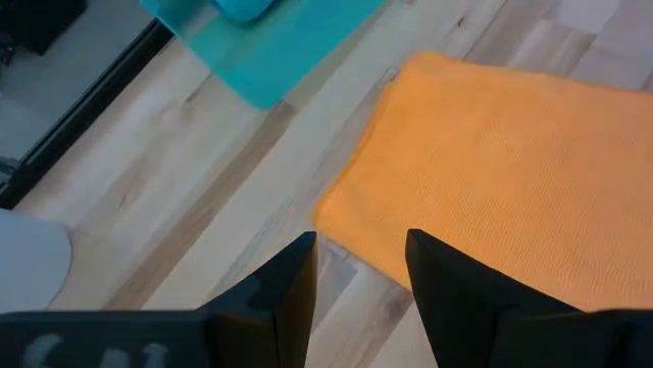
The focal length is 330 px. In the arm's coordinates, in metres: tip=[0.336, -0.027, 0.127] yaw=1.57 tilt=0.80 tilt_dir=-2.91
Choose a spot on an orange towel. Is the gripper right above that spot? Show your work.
Orange towel: at (502, 163)
Where the gripper would land: (390, 294)
Error right in the picture ~ 0.093 m
Error up in the picture ~ 0.094 m
Picture right, in the arm's axes = (cos(yaw), sin(yaw)) = (cos(1.57), sin(1.57)) = (0.001, 1.000)
Picture up, in the arm's axes = (-sin(yaw), cos(yaw)) = (-1.000, 0.001)
Move = error right * picture right + error up * picture up = 0.093 * (0.001, 1.000) + 0.094 * (-1.000, 0.001) = (-0.094, 0.093) m
Goal = tip + move = (0.336, -0.027) + (-0.094, 0.093) = (0.242, 0.066) m
Distance to move = sqrt((-0.094)**2 + 0.093**2) = 0.132 m
Lined up (within 0.02 m)? 0.132 >= 0.02, so no
